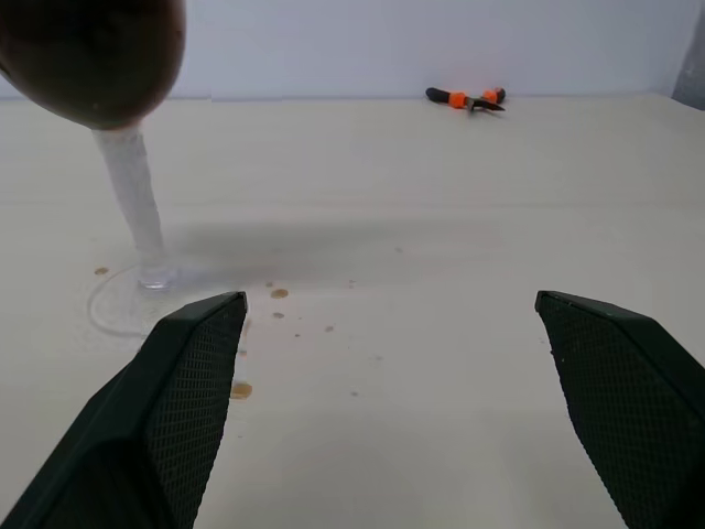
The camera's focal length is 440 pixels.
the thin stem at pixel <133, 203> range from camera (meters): 0.187
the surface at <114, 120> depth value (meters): 0.148
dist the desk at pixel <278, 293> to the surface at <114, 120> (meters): 0.108
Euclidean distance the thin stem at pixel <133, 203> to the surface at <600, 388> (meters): 0.181
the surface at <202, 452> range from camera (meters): 0.074
